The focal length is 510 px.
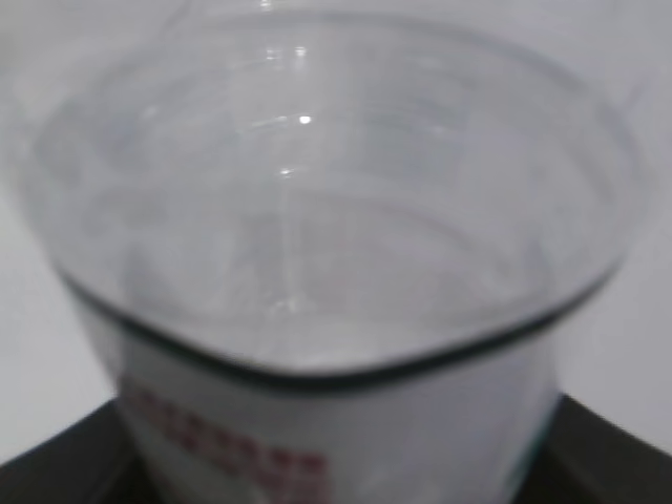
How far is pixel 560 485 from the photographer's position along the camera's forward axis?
0.063 m

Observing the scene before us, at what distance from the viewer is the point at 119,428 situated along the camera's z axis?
0.075m

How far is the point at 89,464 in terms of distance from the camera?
6.6 centimetres

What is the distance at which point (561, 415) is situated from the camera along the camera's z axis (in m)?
0.080

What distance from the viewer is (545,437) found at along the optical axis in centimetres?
7.3

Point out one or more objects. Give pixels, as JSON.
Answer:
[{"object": "bottle", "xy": [336, 210]}, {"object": "red-and-white label", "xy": [232, 453]}]

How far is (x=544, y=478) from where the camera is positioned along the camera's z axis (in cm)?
6.8

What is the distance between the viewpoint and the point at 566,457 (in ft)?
0.222
